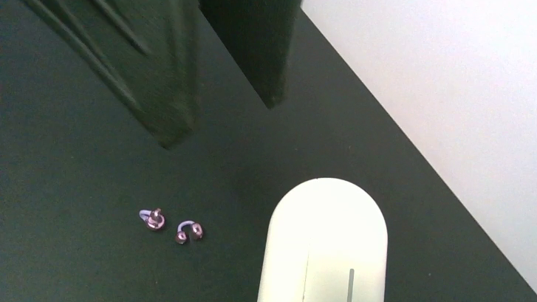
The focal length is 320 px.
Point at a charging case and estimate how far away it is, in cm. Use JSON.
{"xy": [320, 300], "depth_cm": 8.9}
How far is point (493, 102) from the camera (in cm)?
59.0
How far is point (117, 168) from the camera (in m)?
0.355
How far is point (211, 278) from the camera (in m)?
0.337
